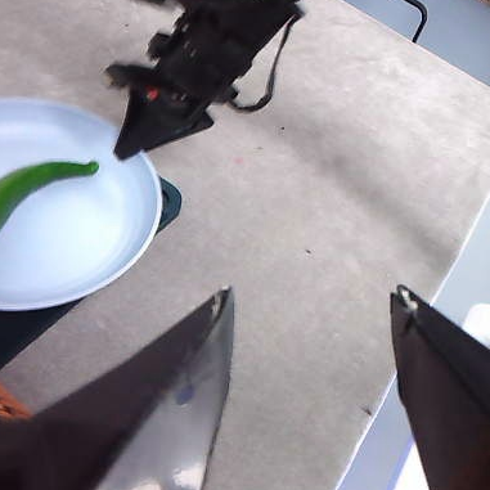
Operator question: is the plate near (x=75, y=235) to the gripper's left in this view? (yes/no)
yes
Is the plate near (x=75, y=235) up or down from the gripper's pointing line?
down
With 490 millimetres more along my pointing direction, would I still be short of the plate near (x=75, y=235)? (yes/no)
no
